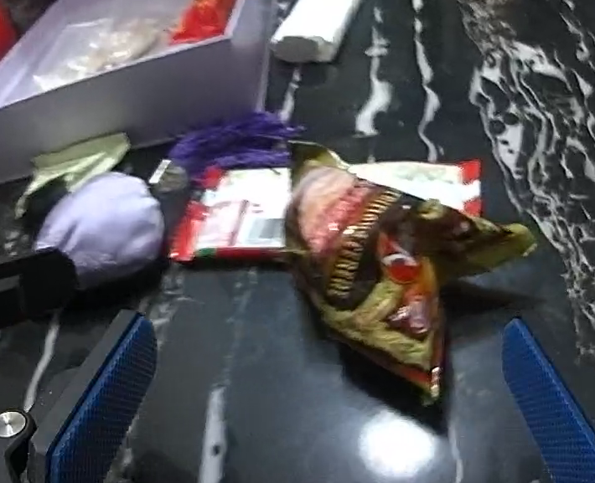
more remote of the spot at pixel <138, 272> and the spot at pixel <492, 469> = the spot at pixel <138, 272>
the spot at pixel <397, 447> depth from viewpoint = 16.1 centimeters
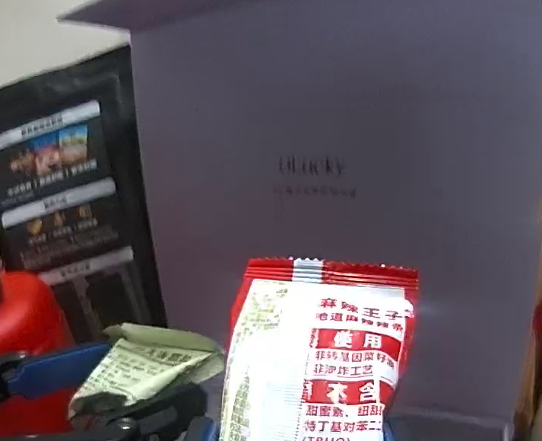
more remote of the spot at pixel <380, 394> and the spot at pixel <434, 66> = the spot at pixel <434, 66>
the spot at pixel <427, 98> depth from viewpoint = 19.5 centimeters
